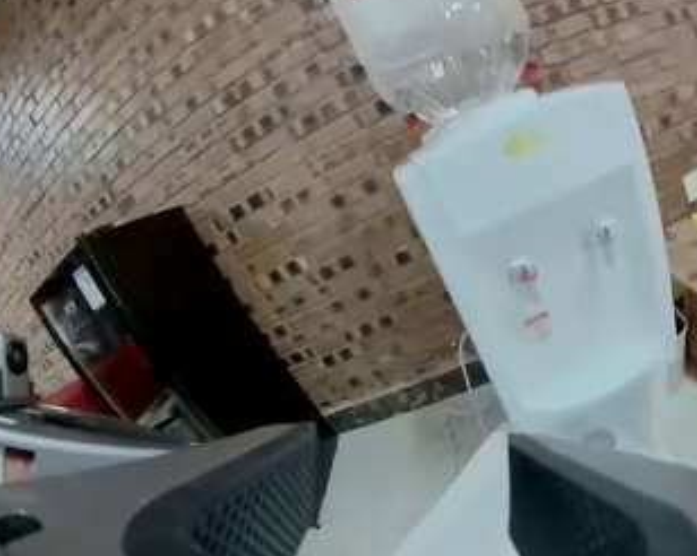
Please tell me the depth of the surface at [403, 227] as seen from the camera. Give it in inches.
38.0in
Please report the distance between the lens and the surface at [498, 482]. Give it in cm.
44.8cm
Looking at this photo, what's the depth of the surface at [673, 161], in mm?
718mm
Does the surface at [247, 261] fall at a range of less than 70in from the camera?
yes
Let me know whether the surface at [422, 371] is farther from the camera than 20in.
yes
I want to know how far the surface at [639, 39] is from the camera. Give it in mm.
617mm
